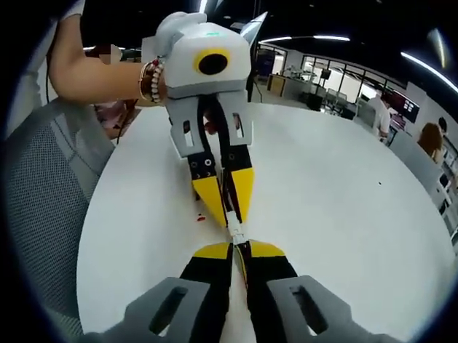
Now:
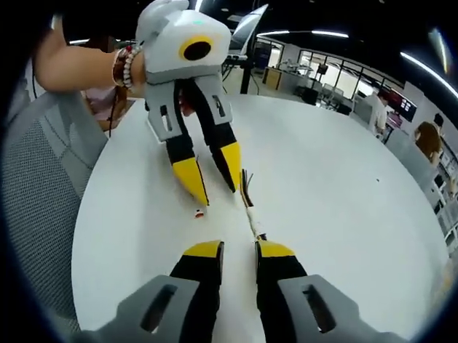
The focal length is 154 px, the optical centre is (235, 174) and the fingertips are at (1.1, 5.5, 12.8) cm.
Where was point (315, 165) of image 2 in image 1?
[317, 171]
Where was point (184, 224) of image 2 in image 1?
[188, 226]
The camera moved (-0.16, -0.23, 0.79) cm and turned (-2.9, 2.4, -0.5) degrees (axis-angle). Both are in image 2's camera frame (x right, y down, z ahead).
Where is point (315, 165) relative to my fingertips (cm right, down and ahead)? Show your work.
In image 1: (317, 171)
Lens distortion: small
Without the rotation = (317, 171) rotated by (2.9, -2.4, 0.5) degrees = (309, 164)
Shift in x = 309 - 315 = -6 px, too small to triangulate
Depth by eye ≈ 26.2 cm
Right of the camera ≈ 14.9 cm
Down from the camera ≈ -1.8 cm
From the fingertips = (right, down, depth) - fingertips = (14.9, -1.8, 26.2) - (1.1, 5.5, 12.8) = (13.8, -7.3, 13.4) cm
Between the fingers? no
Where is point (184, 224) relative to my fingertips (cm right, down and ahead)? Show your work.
In image 1: (188, 226)
Lens distortion: small
Without the rotation = (188, 226) rotated by (2.9, -2.4, 0.5) degrees = (181, 218)
Shift in y = 218 - 224 = -6 px, too small to triangulate
Depth by eye ≈ 14.9 cm
Right of the camera ≈ -5.4 cm
Down from the camera ≈ 5.2 cm
From the fingertips = (right, down, depth) - fingertips = (-5.4, 5.2, 14.9) - (1.1, 5.5, 12.8) = (-6.5, -0.3, 2.1) cm
Between the fingers? no
